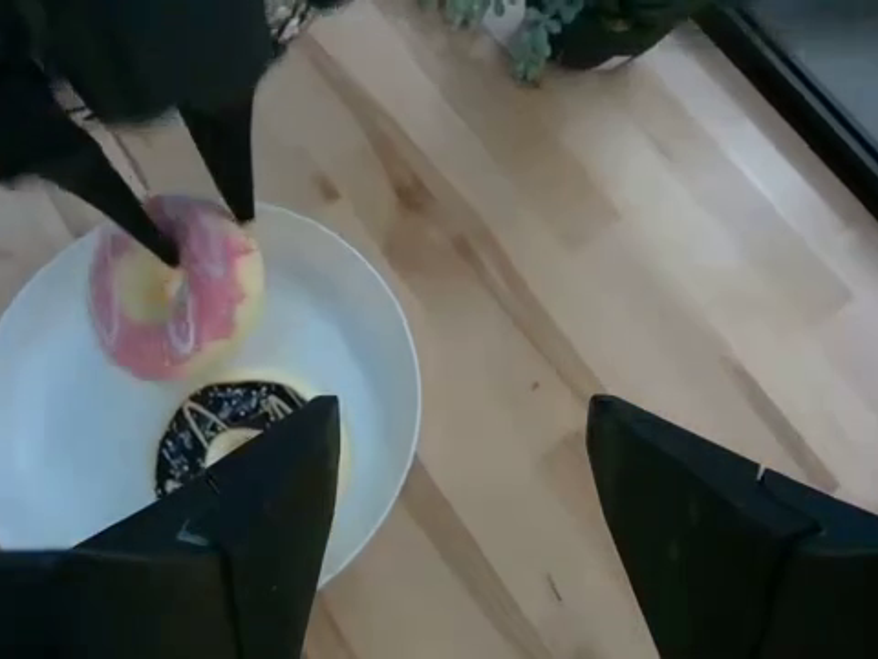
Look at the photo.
Query: Tool tip moves 10 cm along its heading. Still short of the white plate @ (68, 420) afterwards? Format: JSON
Result: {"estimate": true}
Query: From the wrist camera, does the donut @ (174, 313) show up left or right of the gripper? Format: JSON
Result: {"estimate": "left"}
Query: Is the white plate @ (68, 420) left or right of the gripper, and by how much (centimeters)? Round it. Format: JSON Positive means right.
Result: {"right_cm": -17}
